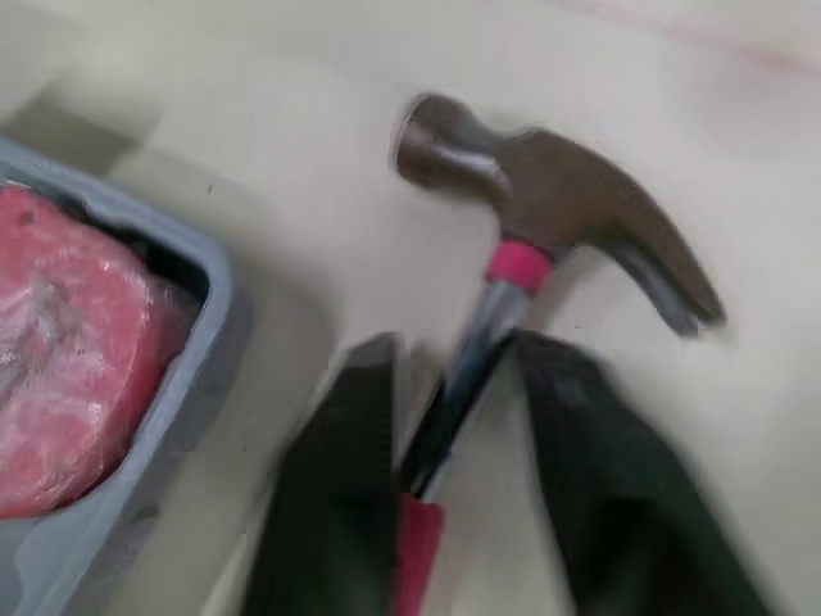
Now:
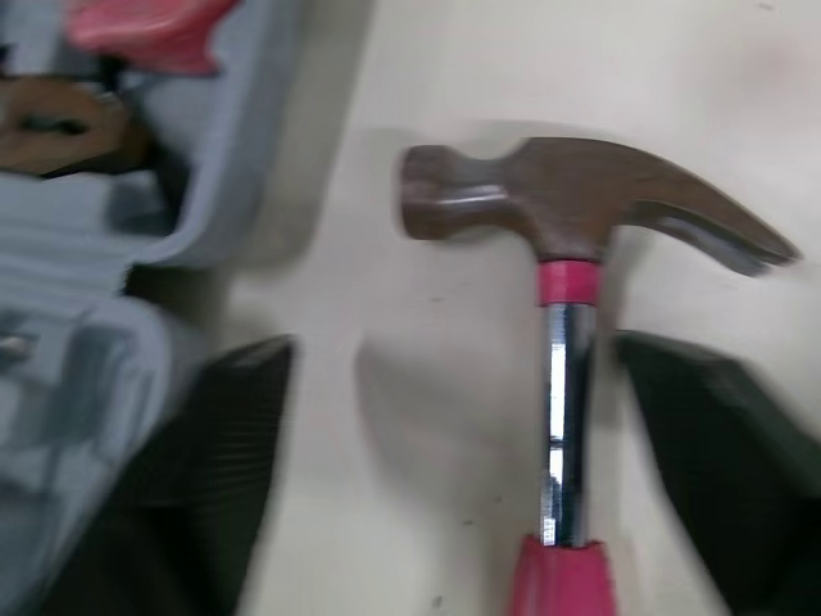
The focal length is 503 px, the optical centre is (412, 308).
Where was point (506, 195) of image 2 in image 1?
moved
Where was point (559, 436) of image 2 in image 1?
moved
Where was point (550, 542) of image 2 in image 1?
moved
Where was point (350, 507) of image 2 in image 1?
out of view
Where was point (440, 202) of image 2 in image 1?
moved
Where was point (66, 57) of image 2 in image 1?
out of view
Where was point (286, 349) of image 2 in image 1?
on the gripper
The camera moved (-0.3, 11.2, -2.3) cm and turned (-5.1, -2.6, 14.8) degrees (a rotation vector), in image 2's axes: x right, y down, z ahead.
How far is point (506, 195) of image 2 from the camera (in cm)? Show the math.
Match in image 1: it moved, so can't triangulate
Depth ≈ 9.8 cm
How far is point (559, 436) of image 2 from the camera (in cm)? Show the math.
Match in image 1: it moved, so can't triangulate
Depth ≈ 9.0 cm
